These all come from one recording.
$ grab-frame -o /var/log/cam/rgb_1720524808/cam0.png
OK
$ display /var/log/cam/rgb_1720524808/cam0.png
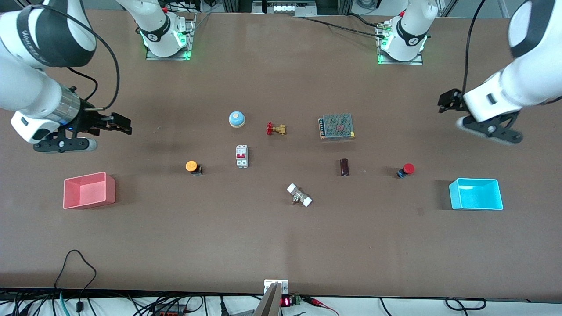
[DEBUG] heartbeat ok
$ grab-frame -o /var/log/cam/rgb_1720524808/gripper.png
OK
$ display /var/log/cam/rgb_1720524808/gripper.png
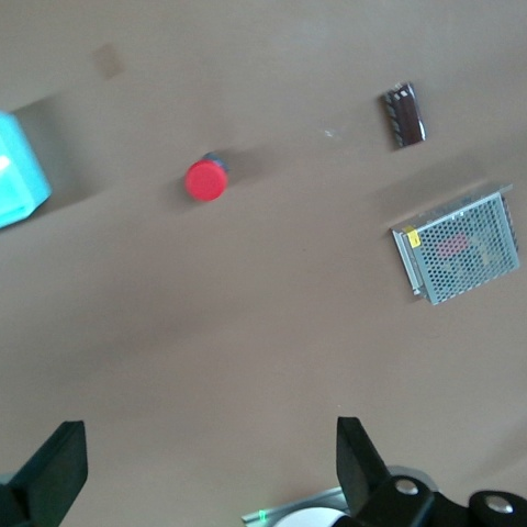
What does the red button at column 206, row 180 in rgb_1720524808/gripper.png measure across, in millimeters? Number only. 44
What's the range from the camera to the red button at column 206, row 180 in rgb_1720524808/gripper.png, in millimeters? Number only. 409
